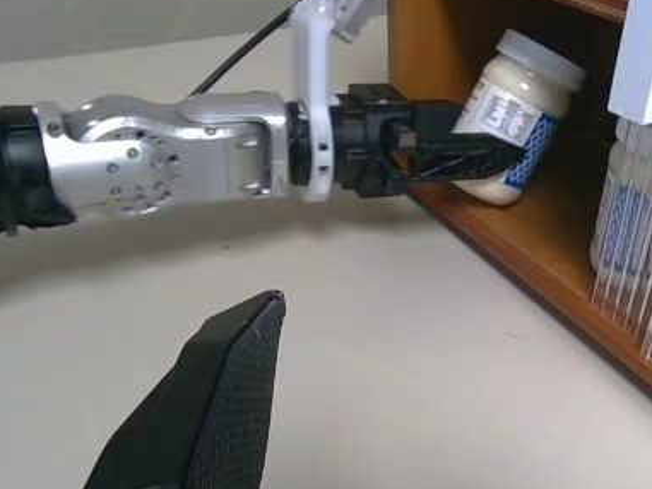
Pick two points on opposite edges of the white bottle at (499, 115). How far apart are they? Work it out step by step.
Actual span ≈ 5.0 cm
Endpoints: (469, 99), (548, 141)
Apparent span = √((548 − 469)² + (141 − 99)²) = 89 px
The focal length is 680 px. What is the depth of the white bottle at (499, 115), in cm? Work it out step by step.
Depth = focal length × actual span / apparent span = 680 × 5.0 / 89 = 38.2 cm
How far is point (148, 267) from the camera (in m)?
0.38
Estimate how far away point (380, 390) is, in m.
0.32
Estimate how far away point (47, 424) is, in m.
0.29
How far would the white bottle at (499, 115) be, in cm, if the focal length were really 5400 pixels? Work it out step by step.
Depth = focal length × actual span / apparent span = 5400 × 5.0 / 89 = 303.4 cm
